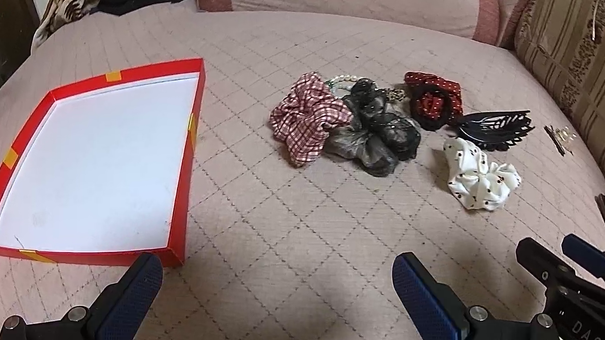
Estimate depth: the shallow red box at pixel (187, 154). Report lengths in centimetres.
22.5 cm

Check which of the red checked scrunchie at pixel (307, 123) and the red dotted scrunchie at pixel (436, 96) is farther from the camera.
The red dotted scrunchie

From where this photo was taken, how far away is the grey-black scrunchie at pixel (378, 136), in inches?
8.9 in

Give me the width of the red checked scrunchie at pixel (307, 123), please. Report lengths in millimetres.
60 mm

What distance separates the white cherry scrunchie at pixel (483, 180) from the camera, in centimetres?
19.5 cm

